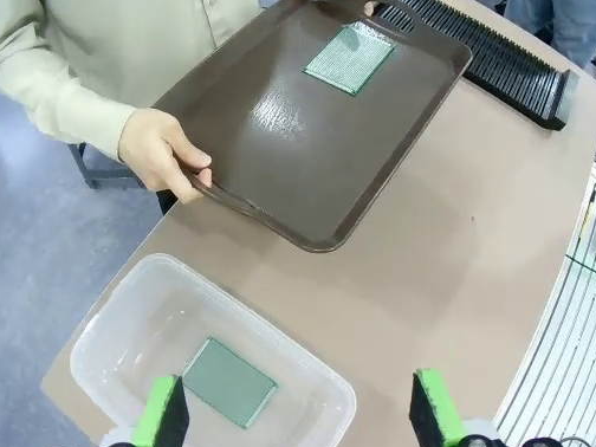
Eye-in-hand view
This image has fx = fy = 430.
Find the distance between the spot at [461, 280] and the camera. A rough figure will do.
63 centimetres
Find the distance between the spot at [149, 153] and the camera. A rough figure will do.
41 centimetres
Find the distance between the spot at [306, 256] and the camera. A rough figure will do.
63 centimetres
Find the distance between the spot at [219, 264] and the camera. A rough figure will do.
62 centimetres
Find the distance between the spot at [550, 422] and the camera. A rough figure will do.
66 centimetres
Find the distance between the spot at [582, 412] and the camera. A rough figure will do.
67 centimetres
